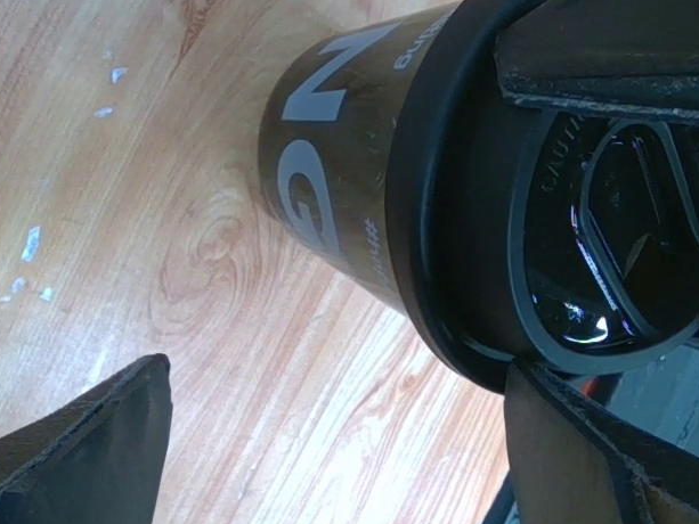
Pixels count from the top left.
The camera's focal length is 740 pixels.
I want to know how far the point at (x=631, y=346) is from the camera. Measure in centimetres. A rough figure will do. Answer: It's 15 cm away.
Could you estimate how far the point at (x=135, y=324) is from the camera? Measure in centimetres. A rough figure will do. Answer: Around 21 cm.
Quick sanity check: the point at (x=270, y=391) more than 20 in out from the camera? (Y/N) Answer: N
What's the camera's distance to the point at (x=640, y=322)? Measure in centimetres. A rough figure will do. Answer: Its depth is about 15 cm.
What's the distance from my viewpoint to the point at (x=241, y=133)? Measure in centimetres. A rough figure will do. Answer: That's 21 cm.
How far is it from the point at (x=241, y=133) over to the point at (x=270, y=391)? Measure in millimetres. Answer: About 82 mm, straight-line.
